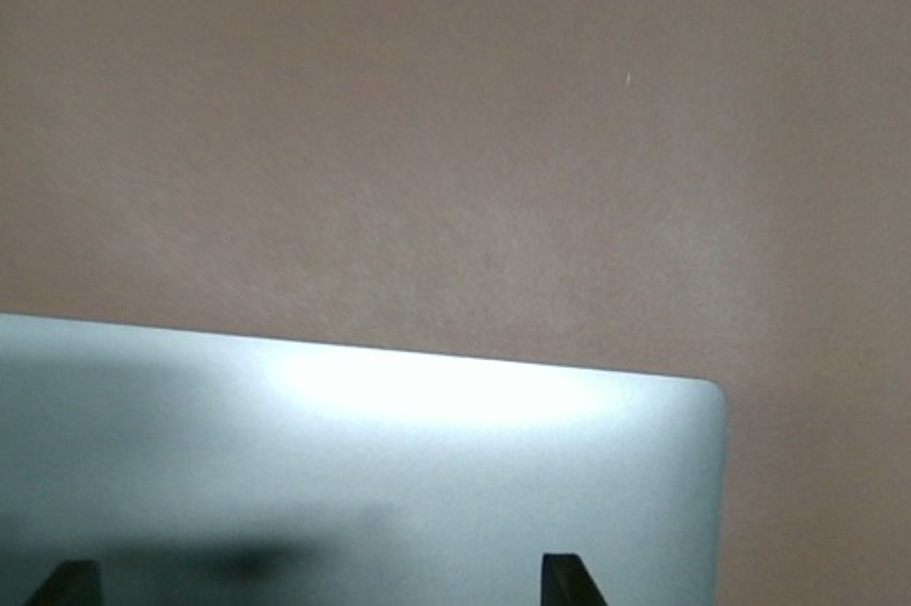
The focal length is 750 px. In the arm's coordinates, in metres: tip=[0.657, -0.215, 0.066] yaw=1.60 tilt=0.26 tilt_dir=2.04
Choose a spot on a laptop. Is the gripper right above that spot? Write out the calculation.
Laptop: pixel (359, 499)
Where the gripper would land: (287, 499)
Gap right in the picture ≈ 0.023 m
Gap up in the picture ≈ -0.001 m
Picture right, in the arm's axes = (cos(yaw), sin(yaw)) = (cos(1.60), sin(1.60)) = (-0.029, 1.000)
Picture up, in the arm's axes = (-sin(yaw), cos(yaw)) = (-1.000, -0.029)
Move = gap right × picture right + gap up × picture up = 0.023 × (-0.029, 1.000) + (-0.001) × (-1.000, -0.029) = (0.000, 0.023) m
Goal = tip + move = (0.657, -0.215) + (0.000, 0.023) = (0.657, -0.192) m
Length of the move = √(0.000² + 0.023²) = 0.023 m
Lined up (within 0.02 m)? 0.023 ≥ 0.02, so no
